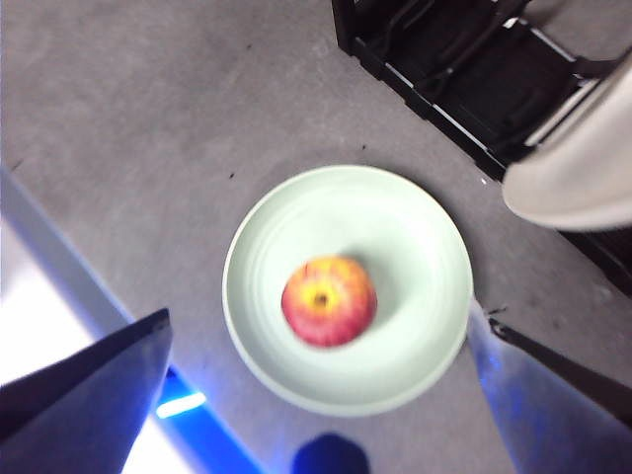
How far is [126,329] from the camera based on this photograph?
108 millimetres

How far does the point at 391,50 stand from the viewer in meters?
0.368

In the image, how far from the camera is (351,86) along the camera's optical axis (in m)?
0.400

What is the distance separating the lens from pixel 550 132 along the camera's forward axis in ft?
1.111

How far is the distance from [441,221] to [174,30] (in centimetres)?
30.8

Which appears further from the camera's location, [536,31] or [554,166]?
[536,31]

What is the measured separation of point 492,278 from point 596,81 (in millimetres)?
168

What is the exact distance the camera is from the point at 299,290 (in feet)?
1.043

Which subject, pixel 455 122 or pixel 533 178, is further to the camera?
pixel 455 122

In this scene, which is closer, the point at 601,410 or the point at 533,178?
the point at 601,410

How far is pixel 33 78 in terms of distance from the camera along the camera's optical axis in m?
0.434

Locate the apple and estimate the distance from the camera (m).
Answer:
(330, 302), 0.311 m

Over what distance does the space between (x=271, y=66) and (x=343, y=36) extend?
0.073m

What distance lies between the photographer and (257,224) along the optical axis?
37.0 cm

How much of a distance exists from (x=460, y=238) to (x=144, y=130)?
299 millimetres

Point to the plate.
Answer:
[415, 247]

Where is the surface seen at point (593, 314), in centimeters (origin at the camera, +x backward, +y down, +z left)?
(-35.5, 6.3, -21.4)

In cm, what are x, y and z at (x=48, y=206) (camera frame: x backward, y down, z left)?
(-41.4, -2.7, 25.4)

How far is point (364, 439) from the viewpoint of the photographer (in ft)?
1.187
